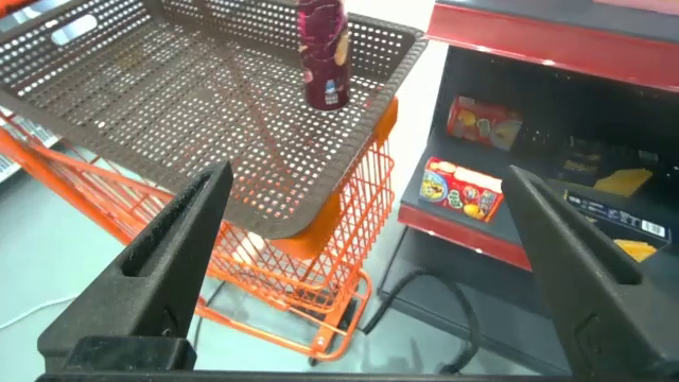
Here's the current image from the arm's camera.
which is deeper point <93, 54> or point <59, 207> Answer: Point <59, 207>
Point <606, 192> — depth? Report lengths in mm. Answer: 705 millimeters
Which one's nearer, point <85, 314> or point <305, 245>? Answer: Point <85, 314>
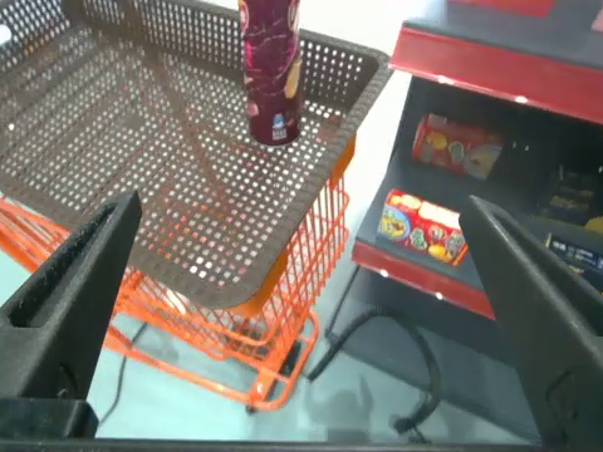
Point <563, 68> — depth? Report lengths in mm. Answer: 392 millimeters
Which one's nearer, point <509, 161> or point <373, 382>? Answer: Point <509, 161>
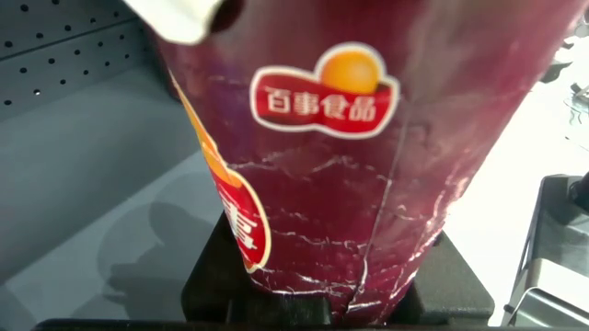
Point <138, 267> — depth? Report lengths in mm. Answer: 220 millimeters
Which one's nearer, point <98, 53> or point <34, 57>? Answer: Point <34, 57>
